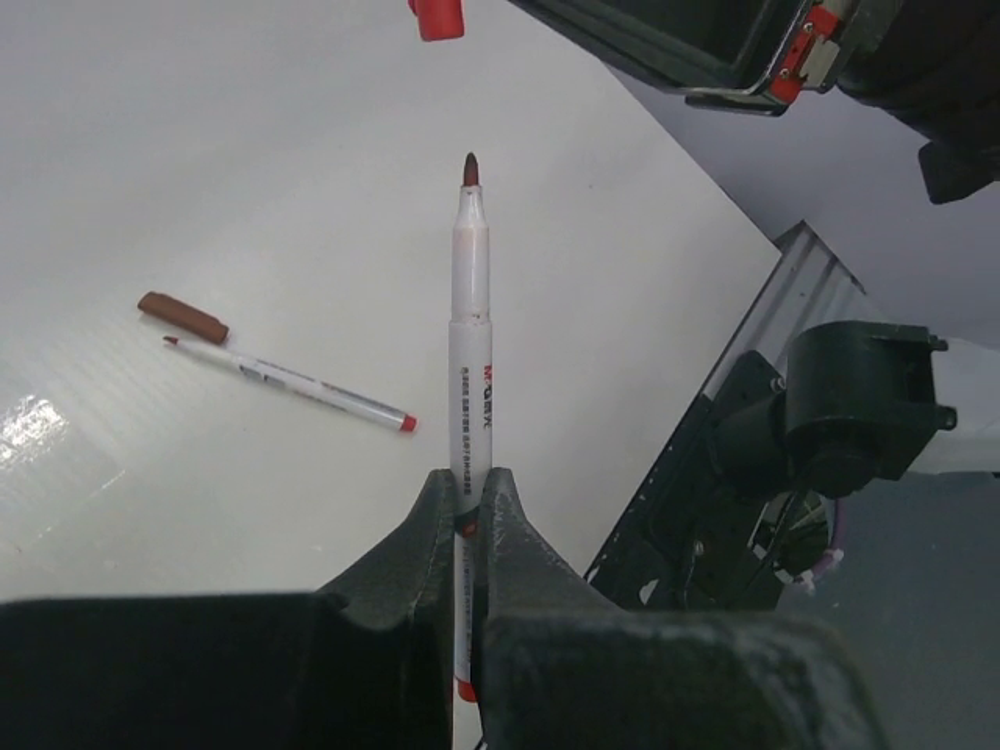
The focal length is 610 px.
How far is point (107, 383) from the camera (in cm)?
28.6
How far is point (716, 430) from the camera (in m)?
0.431
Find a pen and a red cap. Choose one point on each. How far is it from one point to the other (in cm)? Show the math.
Pen: at (261, 371), depth ≈ 31.4 cm
Red cap: at (432, 24), depth ≈ 14.7 cm
Offset across the image ≈ 13.6 cm
Depth offset = 31.4 - 14.7 = 16.7 cm
Straight-line distance = sqrt(offset across the image^2 + depth offset^2) = sqrt(13.6^2 + 16.7^2) = 21.5 cm
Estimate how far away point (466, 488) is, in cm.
13.2
